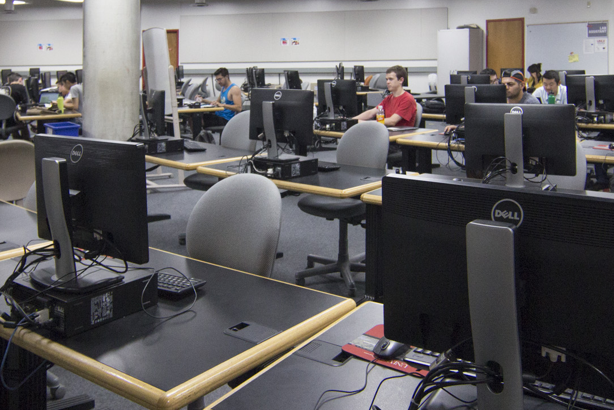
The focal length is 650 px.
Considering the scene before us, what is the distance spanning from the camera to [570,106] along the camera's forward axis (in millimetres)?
2905

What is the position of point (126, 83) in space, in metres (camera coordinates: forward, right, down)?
(6.33, -1.79, -1.21)

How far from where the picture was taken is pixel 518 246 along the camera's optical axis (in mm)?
1049

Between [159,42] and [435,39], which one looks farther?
[435,39]

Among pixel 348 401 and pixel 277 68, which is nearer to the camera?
pixel 348 401

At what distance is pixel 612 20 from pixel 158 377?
11.6 m

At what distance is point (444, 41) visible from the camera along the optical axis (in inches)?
480

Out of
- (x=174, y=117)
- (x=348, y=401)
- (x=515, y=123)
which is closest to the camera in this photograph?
(x=348, y=401)

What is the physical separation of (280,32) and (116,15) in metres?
8.07

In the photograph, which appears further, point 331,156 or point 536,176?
point 331,156

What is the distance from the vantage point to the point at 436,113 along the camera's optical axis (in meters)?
8.42

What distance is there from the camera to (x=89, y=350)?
152 centimetres

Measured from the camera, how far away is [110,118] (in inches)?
250

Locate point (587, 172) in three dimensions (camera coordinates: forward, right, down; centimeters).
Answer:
(412, 176, -21)

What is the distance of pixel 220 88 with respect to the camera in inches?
374

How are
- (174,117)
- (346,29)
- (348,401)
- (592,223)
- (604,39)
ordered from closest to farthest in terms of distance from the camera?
1. (592,223)
2. (348,401)
3. (174,117)
4. (604,39)
5. (346,29)

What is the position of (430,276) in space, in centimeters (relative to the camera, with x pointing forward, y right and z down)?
(116, 22, 13)

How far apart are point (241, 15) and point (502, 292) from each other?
45.8ft

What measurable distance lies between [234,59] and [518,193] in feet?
45.5

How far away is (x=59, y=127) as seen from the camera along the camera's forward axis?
25.0ft

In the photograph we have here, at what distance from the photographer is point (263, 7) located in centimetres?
1410

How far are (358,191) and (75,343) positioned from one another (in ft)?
6.47

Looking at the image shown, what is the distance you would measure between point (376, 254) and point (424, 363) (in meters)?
1.81
